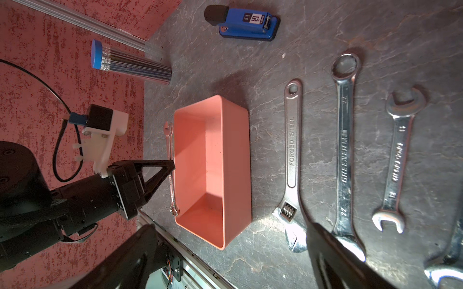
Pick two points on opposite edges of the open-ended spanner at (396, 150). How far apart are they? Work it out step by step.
Real size ≈ 12.5 cm
Opposite edges: (385, 220), (405, 104)
Apparent size = √((405 − 385)² + (220 − 104)²) = 118 px
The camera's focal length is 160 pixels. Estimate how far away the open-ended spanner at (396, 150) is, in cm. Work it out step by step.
Depth = focal length × real size / apparent size = 160 × 12.5 / 118 = 16.9 cm
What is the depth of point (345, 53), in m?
0.212
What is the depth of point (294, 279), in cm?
26.2
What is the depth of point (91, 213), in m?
0.201
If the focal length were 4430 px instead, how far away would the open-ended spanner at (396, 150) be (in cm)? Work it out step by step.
Depth = focal length × real size / apparent size = 4430 × 12.5 / 118 = 469.3 cm
